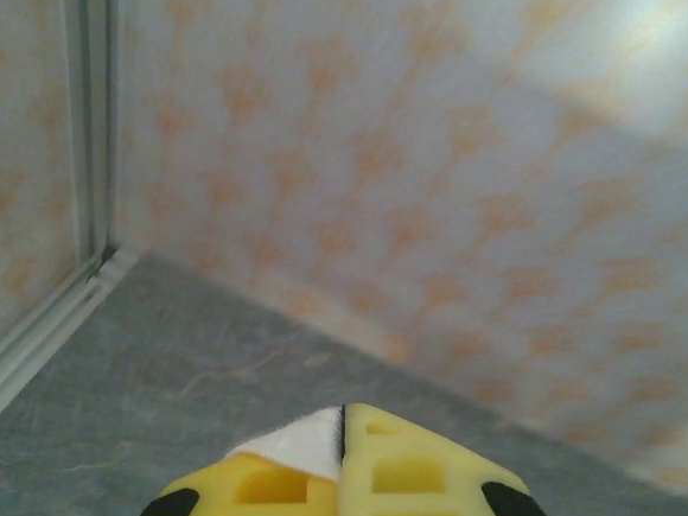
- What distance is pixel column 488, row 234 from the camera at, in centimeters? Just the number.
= 48.8
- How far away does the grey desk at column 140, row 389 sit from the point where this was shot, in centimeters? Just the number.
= 50.7
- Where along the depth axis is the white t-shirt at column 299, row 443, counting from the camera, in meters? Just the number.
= 0.078
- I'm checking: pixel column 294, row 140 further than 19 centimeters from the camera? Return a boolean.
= true
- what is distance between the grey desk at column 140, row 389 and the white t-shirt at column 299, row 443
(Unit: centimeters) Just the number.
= 49.5
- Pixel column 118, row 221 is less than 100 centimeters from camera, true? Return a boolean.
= true
